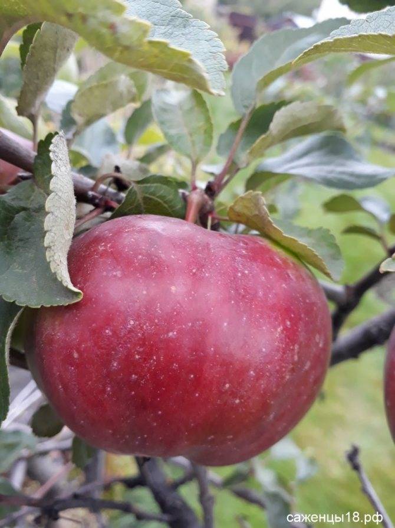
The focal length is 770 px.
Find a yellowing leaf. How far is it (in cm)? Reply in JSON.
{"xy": [289, 234], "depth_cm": 24.7}
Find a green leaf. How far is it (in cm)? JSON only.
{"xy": [273, 59], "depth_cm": 26.6}
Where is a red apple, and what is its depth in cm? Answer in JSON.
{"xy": [183, 341], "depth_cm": 20.3}
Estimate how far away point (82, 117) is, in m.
0.262
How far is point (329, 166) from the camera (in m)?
0.280
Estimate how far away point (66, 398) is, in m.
0.210
